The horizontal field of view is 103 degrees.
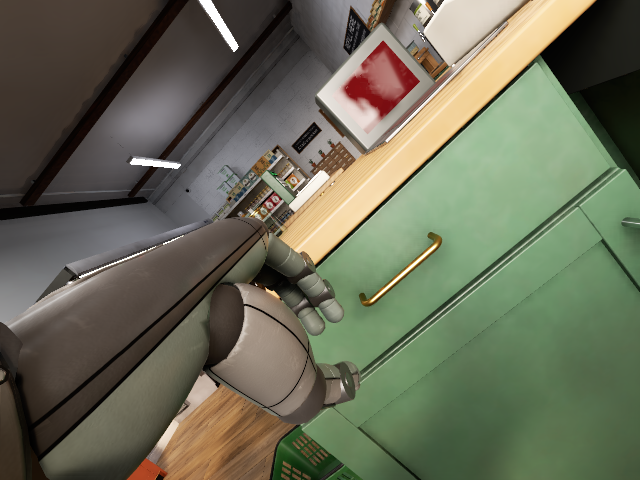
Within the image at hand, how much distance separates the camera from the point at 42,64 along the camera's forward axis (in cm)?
271.8

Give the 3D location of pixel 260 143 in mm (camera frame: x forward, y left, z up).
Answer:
(6477, 1521, 2466)

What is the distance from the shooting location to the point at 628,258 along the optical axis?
1.067 ft

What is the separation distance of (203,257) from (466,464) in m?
0.56

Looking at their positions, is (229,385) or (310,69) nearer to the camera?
(229,385)

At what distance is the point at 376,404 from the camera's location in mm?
376

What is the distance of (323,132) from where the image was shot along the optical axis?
6.42 meters

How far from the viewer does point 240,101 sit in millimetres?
6228

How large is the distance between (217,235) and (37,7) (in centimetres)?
404.3

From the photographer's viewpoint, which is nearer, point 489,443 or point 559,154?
point 559,154

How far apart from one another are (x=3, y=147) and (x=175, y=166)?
2.48 metres

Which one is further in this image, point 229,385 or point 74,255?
point 74,255

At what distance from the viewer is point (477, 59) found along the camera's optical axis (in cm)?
36.1

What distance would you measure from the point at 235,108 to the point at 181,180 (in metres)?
2.33

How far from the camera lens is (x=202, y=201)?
6809 millimetres

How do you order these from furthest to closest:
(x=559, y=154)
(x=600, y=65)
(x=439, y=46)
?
(x=439, y=46)
(x=600, y=65)
(x=559, y=154)

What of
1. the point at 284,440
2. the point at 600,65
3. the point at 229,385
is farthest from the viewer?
the point at 284,440

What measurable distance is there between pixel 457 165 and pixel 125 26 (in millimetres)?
4500

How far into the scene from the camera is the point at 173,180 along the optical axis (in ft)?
21.83

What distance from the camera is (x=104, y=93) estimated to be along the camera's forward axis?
3386mm

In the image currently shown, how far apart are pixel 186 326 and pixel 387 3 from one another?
3.75 m

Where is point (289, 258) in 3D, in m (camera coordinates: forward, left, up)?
(0.166, 0.020, -0.012)

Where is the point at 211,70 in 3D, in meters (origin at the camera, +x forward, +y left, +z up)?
(4.890, 2.093, 3.270)
